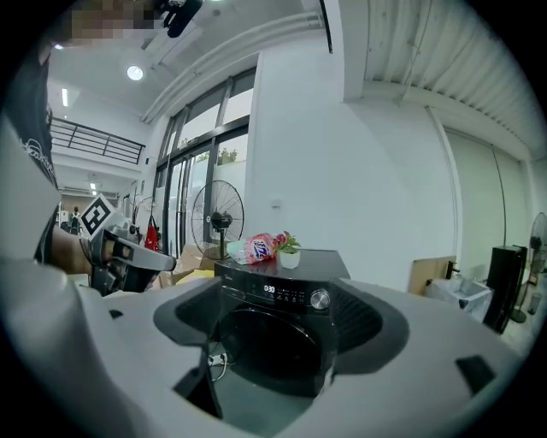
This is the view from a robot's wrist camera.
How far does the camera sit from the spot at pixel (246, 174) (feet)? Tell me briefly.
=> Roughly 4.7 ft from the viewpoint.
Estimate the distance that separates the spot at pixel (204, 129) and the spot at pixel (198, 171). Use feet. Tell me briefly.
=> Looks like 3.4 ft.
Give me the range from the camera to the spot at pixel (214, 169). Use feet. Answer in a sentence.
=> I'd say 6.9 ft.
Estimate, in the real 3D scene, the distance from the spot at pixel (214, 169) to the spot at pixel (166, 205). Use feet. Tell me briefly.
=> Somewhere around 5.7 ft.
